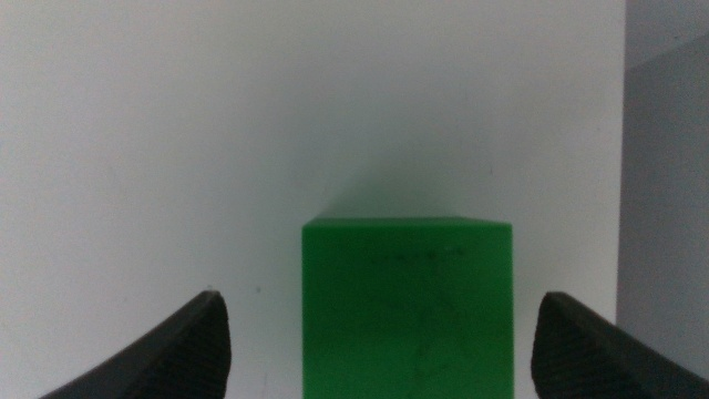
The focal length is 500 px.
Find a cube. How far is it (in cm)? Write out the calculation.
Pixel: (407, 305)
Opposite edges: (302, 308), (513, 308)
Size in pixels = 513 - 302 = 211 px
True size ≈ 5.0 cm
Distance = focal length × true size / size in pixels = 500 × 5.0 / 211 = 11.8 cm
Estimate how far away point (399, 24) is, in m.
0.169
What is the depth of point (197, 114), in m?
0.169
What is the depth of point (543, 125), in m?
0.171
